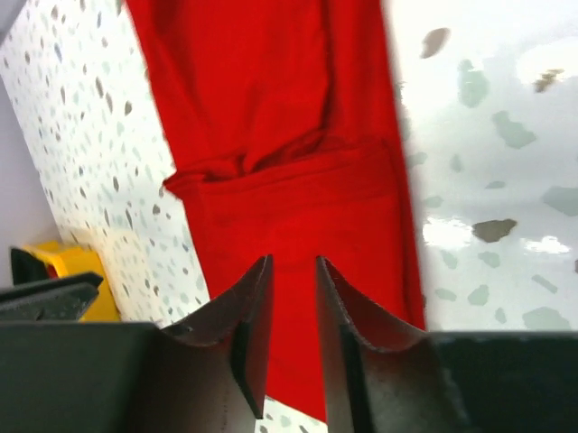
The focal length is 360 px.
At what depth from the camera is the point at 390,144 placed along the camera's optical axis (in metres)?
0.178

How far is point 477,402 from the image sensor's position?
30mm

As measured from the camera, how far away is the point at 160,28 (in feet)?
0.842

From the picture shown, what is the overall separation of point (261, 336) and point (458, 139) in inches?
4.99

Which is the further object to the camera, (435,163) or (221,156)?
(221,156)

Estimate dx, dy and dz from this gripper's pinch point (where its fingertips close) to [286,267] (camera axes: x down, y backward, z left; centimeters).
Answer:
(1.5, -10.6, 0.5)

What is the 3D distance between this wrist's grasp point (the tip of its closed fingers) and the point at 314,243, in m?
0.081

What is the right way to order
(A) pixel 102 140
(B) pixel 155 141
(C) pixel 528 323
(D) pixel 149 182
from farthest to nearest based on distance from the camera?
(A) pixel 102 140 > (D) pixel 149 182 > (B) pixel 155 141 > (C) pixel 528 323

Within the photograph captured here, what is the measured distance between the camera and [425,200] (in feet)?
0.602

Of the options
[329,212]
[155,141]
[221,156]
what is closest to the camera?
[329,212]

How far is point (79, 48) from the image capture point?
384mm

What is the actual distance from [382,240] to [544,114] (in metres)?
0.093

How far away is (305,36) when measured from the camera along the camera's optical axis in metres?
0.184

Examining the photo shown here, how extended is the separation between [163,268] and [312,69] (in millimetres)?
314

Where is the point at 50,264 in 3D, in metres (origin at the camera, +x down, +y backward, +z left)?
(0.069, -0.570, 0.399)

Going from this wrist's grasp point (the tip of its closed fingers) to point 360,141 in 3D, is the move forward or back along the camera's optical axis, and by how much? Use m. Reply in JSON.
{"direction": "forward", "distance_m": 0.036}

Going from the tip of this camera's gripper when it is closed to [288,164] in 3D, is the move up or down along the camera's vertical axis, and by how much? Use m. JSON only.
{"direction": "up", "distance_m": 0.052}

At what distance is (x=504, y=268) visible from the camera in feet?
0.553

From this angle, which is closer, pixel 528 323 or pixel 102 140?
pixel 528 323

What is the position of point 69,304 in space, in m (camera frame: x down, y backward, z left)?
(0.059, -0.250, 0.161)

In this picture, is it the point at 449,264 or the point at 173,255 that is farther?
the point at 173,255

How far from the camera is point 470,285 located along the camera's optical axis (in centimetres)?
18.2

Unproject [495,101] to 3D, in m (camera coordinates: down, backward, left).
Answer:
(-0.051, -0.150, -0.085)

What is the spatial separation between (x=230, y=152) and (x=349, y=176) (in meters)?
0.096

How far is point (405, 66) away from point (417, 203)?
0.068 meters

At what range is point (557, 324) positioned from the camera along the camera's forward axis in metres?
0.161

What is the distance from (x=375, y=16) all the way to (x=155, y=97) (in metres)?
0.202
